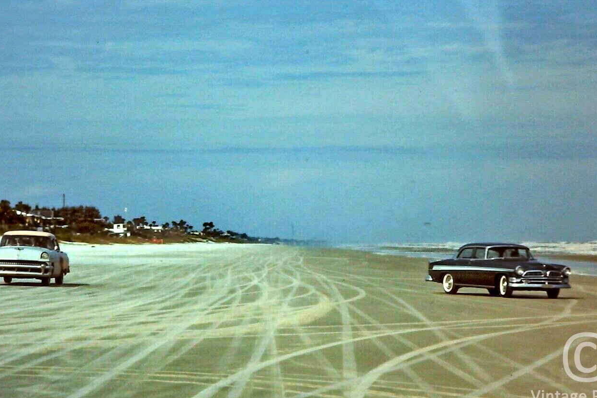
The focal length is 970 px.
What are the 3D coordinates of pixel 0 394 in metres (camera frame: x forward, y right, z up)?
(8.95, -2.77, -1.82)

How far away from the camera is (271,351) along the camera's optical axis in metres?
12.2

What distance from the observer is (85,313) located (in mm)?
17735

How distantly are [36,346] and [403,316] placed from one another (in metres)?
7.42

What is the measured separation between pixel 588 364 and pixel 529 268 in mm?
12687

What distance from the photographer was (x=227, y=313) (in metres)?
17.9

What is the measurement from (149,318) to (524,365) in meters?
7.67

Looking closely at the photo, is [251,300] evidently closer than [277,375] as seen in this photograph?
No

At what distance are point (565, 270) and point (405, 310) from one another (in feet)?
22.8

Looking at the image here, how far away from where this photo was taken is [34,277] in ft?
87.8

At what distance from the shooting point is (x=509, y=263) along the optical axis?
24.7m

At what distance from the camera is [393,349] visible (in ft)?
41.0

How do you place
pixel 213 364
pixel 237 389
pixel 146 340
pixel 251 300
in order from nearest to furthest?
pixel 237 389 → pixel 213 364 → pixel 146 340 → pixel 251 300

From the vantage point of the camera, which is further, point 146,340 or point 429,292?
point 429,292

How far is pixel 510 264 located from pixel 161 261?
32.6 metres

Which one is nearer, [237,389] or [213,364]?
[237,389]

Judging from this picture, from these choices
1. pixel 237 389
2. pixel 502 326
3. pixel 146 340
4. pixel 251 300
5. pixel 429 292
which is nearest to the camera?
pixel 237 389

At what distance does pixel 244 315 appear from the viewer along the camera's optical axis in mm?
17440

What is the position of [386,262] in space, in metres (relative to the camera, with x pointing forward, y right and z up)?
(54.99, 5.01, -3.60)

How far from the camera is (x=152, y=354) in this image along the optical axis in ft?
39.0

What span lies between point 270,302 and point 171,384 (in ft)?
36.9

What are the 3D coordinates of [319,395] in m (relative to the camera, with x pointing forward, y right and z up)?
(8.99, 0.20, -1.83)

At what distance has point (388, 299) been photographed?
22.4 m
